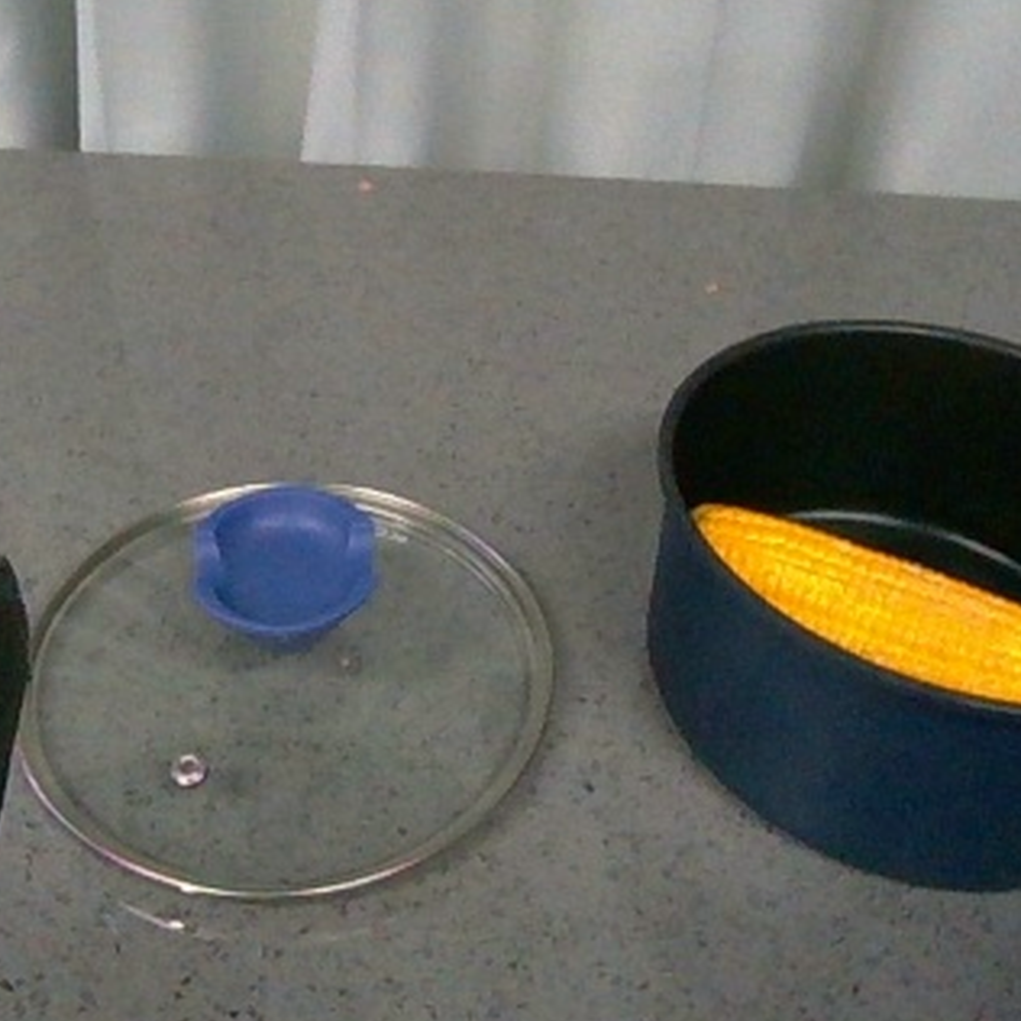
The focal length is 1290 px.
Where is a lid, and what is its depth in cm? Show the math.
Location: (237, 764)
Edges: (285, 489), (285, 896)
Apparent span = 896 - 489 = 407 px
Physical span ≈ 11.5 cm
Distance from the camera = focal length · physical span / apparent span = 1290 · 11.5 / 407 = 36.4 cm
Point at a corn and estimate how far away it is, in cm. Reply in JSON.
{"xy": [883, 609], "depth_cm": 37.2}
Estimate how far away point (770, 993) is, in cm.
32.4
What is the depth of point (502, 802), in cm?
37.0
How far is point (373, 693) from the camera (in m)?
0.40
